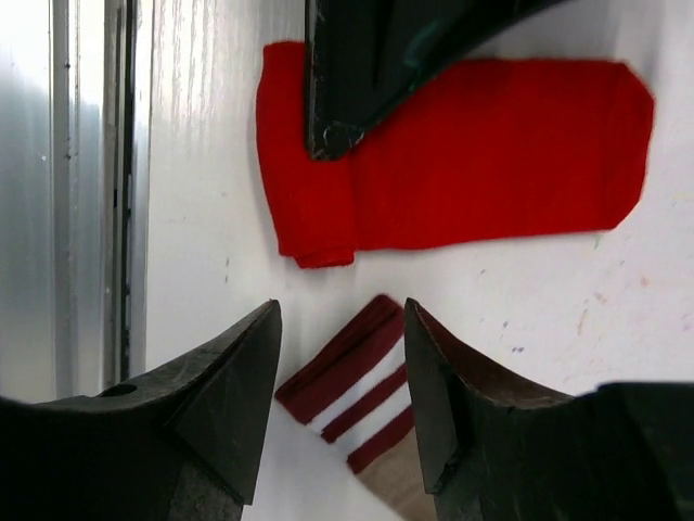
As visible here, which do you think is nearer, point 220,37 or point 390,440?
point 220,37

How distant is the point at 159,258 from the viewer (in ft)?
0.60

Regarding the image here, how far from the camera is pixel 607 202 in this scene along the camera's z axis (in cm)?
21.1

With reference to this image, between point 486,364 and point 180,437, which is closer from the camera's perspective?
point 180,437

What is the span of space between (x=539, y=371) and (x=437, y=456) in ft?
0.53

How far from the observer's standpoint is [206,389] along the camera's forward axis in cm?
7.8

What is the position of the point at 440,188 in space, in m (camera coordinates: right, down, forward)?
(0.038, -0.032, 0.192)

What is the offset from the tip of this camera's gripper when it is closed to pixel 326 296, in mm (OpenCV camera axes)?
(-8, -1, 48)

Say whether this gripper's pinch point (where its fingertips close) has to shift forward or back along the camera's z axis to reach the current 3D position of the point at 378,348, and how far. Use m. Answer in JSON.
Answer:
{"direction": "forward", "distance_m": 0.043}

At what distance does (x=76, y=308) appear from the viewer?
178 mm

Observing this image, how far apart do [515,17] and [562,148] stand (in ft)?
0.29

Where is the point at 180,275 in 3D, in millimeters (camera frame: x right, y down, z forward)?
(-76, 7, 184)

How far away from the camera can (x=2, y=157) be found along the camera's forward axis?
0.16 meters

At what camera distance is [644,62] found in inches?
8.10

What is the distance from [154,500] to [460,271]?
0.17 m

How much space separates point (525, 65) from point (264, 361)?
0.554 feet

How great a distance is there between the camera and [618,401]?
33 mm

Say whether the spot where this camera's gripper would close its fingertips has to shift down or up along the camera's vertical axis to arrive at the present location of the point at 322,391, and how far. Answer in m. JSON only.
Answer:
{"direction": "down", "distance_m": 0.041}

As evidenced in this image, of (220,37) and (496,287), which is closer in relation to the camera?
(220,37)

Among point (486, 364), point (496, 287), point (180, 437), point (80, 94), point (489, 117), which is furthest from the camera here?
point (496, 287)

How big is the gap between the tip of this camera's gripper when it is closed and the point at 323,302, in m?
0.05

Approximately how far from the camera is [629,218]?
0.717ft

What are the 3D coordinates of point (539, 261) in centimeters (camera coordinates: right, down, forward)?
(9.2, 0.1, 21.4)

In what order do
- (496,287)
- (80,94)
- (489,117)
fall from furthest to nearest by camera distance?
(496,287) > (489,117) > (80,94)

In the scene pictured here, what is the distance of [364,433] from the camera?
0.20 metres

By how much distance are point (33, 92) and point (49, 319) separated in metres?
0.09

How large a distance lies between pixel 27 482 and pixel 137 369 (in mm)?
164
